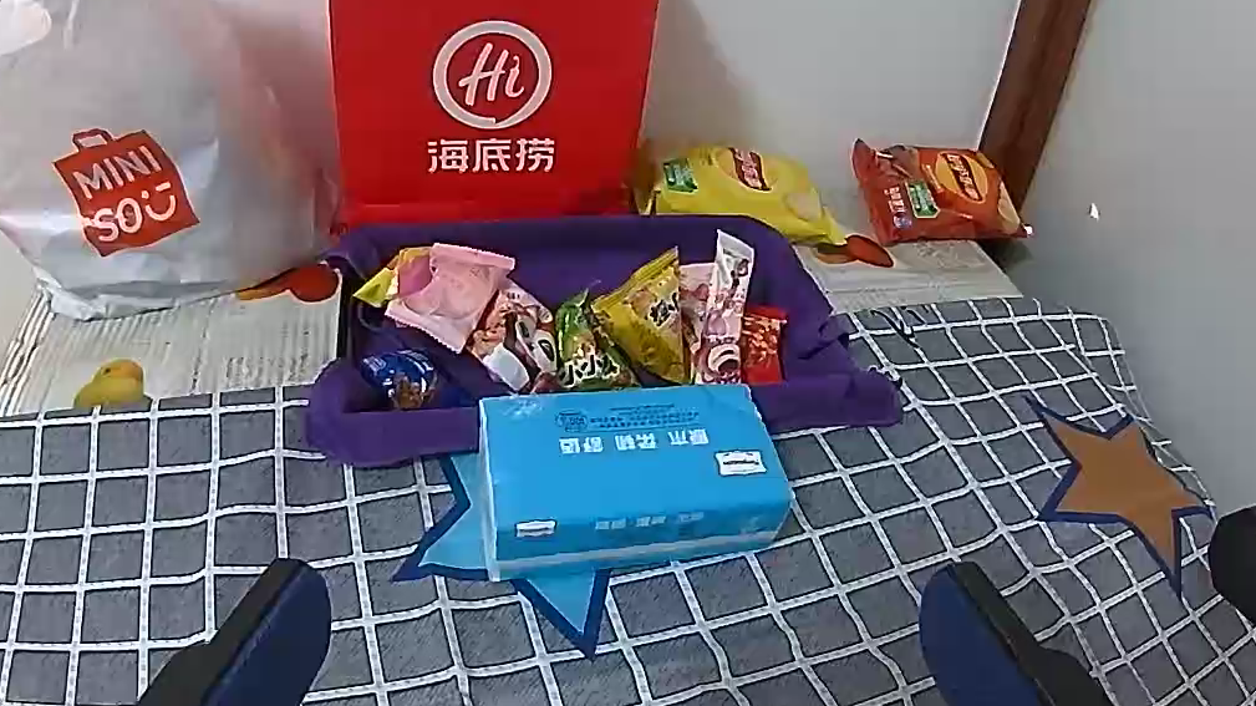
(1) Taking the orange chip bag at pixel [932, 192] as reference, does the grey Miniso bag at pixel [105, 115] lie to the right or left of it in the picture?
Solution: Left
(2) Which way, left or right, should the yellow chip bag at pixel [740, 189] be dragged across the image to reach the red paper bag at pixel [497, 52]?
Solution: Left
(3) Keeping the purple cloth tray at pixel [802, 289] where it is, which way must the grey Miniso bag at pixel [105, 115] be moved to reach it, right or left?
Solution: Right
(4) Across the image, toward the orange chip bag at pixel [932, 192], which way does the blue tissue pack at pixel [634, 476] need to go? Left or right?
Solution: Right
(5) The orange chip bag at pixel [932, 192] won't move. To reach it, does the blue tissue pack at pixel [634, 476] go up or down in the image?
Solution: Up
